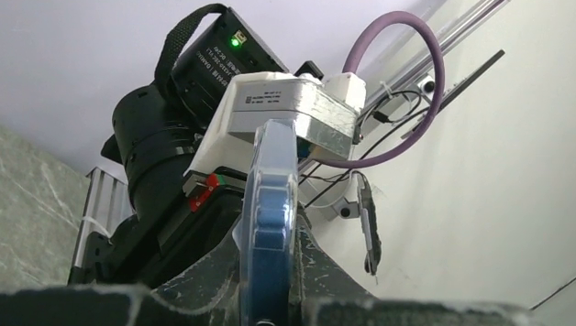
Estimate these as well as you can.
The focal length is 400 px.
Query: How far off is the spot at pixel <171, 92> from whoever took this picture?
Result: 0.252 metres
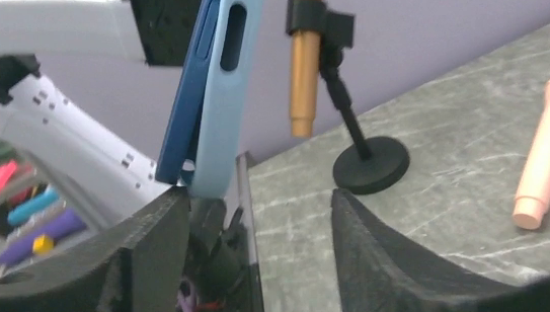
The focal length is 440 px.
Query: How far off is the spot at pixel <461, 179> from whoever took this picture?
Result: 0.529 metres
